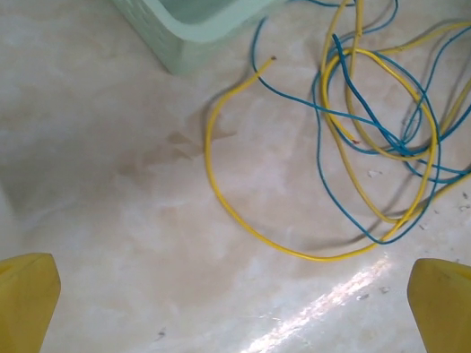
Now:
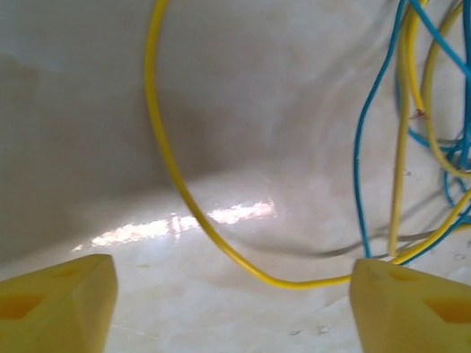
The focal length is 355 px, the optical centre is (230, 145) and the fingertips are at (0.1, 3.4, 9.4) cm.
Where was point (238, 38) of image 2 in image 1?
[245, 155]
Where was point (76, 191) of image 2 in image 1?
[208, 252]
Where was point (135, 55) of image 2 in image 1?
[207, 184]
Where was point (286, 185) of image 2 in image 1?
[306, 210]
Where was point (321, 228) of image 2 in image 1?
[341, 225]
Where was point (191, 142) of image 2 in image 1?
[247, 210]
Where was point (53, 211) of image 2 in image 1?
[202, 266]
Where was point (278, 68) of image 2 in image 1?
[270, 158]
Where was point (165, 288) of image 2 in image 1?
[271, 289]
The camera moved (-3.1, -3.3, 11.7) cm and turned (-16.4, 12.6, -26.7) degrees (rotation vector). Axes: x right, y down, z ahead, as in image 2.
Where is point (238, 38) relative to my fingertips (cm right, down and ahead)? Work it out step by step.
Same point in image 1: (245, 155)
Lens distortion: small
With the camera's turn undone = (245, 155) rotated by (16.4, -12.6, 26.7) degrees = (186, 41)
Disparity in x = 186 - 238 = -52 px
Pixels from centre = 186 - 230 = -44 px
Depth = (focal length * move right - pixels from centre * move ahead) / disparity = (355 * (-3.1) - (-44) * 11.7) / (-52) = (-1100.5 - (-514.8)) / (-52) = -585.7 / (-52) = 11.3 cm
Right of the camera = (x - centre x) * depth / focal length = (238 - 230) * 11.3 / 355 = 0.3 cm
Down from the camera = (y - centre y) * depth / focal length = (38 - 145) * 11.3 / 355 = -3.4 cm
Offset = (right, down, depth) - fingertips = (0.3, -3.4, 11.3) - (0.1, 3.4, 9.4) = (0.2, -6.8, 1.9) cm
Between the fingers? no
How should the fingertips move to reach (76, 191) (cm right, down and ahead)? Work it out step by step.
Same point in image 1: (208, 252)
Lens distortion: small
With the camera's turn undone = (208, 252) rotated by (16.4, -12.6, 26.7) degrees = (108, 114)
Disparity in y = 114 - 191 = -77 px
Pixels from centre = 114 - 145 = -31 px
Depth = (focal length * move down - pixels from centre * move ahead) / disparity = (355 * (-3.3) - (-31) * 11.7) / (-77) = (-1171.5 - (-362.7)) / (-77) = -808.8 / (-77) = 10.5 cm
Right of the camera = (x - centre x) * depth / focal length = (76 - 230) * 10.5 / 355 = -4.6 cm
Down from the camera = (y - centre y) * depth / focal length = (191 - 145) * 10.5 / 355 = 1.4 cm
Offset = (right, down, depth) - fingertips = (-4.6, 1.4, 10.5) - (0.1, 3.4, 9.4) = (-4.7, -2.0, 1.1) cm
Between the fingers? no
